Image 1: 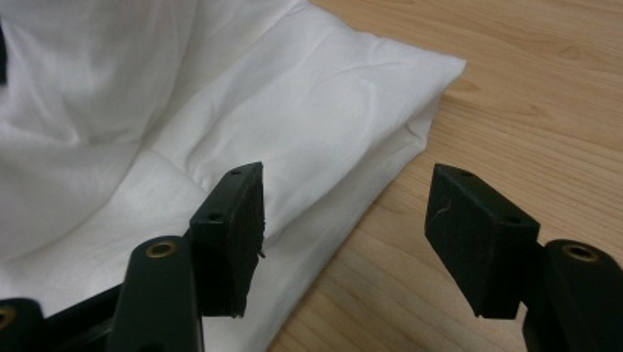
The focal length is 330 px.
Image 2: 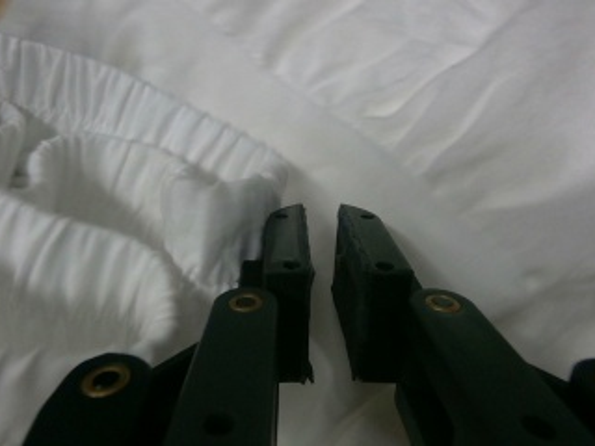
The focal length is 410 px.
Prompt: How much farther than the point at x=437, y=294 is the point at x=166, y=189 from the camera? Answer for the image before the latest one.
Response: About 36 millimeters.

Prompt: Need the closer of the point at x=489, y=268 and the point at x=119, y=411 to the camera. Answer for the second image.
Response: The point at x=119, y=411 sits closer.

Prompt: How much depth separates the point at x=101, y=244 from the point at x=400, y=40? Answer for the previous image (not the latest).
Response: Close to 58 millimeters.

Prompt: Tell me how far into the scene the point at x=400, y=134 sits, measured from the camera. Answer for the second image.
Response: 162 millimeters or so.

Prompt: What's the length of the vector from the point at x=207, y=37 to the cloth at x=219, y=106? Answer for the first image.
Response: The distance is about 64 millimeters.

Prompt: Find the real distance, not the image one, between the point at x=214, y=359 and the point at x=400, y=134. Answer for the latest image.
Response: It comes to 130 millimeters.

